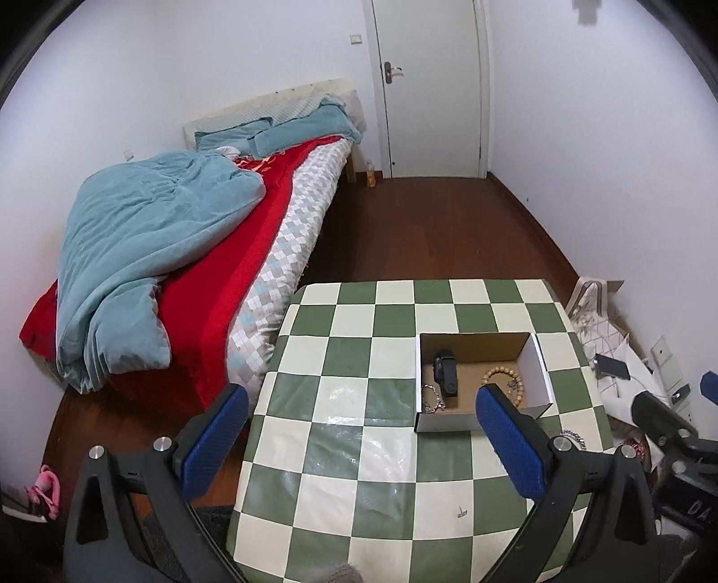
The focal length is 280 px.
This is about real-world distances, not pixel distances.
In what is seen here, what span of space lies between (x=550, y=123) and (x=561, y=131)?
122 mm

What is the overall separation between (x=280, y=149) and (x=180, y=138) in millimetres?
1373

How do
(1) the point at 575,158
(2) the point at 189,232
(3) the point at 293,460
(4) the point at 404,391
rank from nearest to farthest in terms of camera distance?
(3) the point at 293,460, (4) the point at 404,391, (2) the point at 189,232, (1) the point at 575,158

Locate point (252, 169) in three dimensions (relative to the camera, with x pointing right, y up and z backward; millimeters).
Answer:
(-640, 797, -1395)

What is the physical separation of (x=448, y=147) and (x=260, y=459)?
2427 millimetres

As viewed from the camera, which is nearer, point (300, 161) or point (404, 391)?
point (404, 391)

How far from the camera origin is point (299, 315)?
1.753ft

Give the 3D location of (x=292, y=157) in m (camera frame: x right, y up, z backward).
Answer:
(-0.378, 0.810, -1.328)

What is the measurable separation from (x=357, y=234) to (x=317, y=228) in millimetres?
758

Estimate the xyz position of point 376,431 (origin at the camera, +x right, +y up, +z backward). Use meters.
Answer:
(0.021, -0.178, -0.356)

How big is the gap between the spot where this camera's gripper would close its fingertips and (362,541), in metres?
0.281

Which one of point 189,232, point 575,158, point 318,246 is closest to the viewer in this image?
point 189,232

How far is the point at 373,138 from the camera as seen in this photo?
1.981 meters

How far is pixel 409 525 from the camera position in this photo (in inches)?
10.03

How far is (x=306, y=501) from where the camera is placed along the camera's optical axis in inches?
11.38

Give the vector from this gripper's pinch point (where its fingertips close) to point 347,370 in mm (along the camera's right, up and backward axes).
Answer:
(-22, -72, -304)

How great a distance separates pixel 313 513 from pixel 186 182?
103.1cm

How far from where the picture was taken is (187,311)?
1.625ft

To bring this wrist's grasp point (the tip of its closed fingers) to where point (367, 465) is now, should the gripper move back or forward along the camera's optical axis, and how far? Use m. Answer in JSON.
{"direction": "forward", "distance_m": 0.191}

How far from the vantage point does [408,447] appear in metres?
0.334

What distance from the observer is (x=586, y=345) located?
2.088 feet

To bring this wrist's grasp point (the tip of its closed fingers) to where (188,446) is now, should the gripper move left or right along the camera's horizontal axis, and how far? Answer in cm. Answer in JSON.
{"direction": "left", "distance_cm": 5.3}

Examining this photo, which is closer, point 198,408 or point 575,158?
point 198,408

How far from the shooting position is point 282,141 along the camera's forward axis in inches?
62.50

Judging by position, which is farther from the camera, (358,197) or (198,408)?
(358,197)

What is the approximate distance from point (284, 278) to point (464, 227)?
1.282 meters

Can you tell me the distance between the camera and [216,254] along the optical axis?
647 millimetres
